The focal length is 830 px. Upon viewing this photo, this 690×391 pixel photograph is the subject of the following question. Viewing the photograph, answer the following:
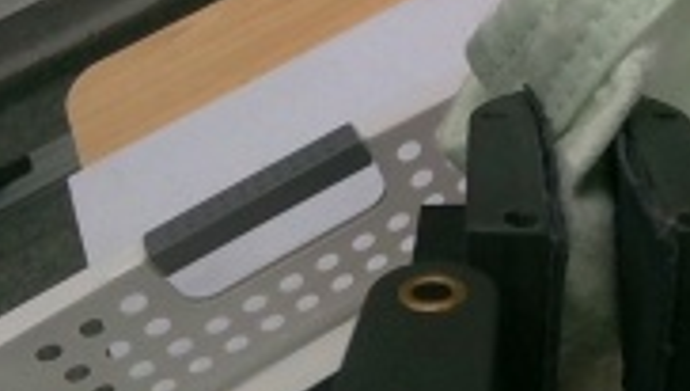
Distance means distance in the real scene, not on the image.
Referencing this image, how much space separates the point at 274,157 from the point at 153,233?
0.117m

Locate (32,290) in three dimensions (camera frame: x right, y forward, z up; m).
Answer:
(-0.403, 1.189, -0.121)

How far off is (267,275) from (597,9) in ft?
0.715

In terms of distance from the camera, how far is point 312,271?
1.015ft

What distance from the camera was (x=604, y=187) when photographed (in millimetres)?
93

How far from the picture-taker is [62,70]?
142.9 cm

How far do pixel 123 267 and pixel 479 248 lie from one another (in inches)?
8.68

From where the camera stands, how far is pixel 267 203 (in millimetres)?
280

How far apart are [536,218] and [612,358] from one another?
0.072 feet

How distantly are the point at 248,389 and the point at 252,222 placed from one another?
82 millimetres

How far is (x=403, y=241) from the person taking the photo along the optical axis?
12.44 inches

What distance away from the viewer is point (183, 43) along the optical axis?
0.487 metres

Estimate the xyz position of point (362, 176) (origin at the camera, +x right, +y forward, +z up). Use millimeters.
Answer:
(9, 372, 9)

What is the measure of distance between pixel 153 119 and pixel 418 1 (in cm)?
15.6

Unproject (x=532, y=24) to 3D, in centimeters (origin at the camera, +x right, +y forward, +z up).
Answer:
(2.4, 10.4, 2.2)

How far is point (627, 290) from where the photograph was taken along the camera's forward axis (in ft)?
0.278

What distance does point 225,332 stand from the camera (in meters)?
0.314

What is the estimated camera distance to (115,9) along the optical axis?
1.460m
